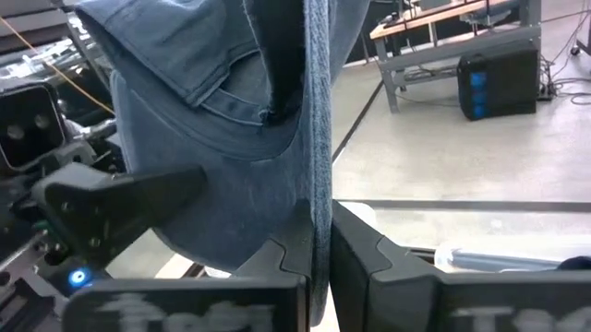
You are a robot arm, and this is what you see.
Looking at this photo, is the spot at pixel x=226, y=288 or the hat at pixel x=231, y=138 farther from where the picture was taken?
The more distant is the hat at pixel x=231, y=138.
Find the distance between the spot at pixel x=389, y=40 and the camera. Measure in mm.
2872mm, roughly.
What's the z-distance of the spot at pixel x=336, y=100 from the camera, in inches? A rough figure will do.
I'd estimate 160in.
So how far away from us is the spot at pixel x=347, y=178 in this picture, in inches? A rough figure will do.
That's 95in.
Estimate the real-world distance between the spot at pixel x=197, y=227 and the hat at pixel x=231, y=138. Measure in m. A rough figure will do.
I get 0.06m.
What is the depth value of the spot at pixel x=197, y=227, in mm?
Close to 189mm.
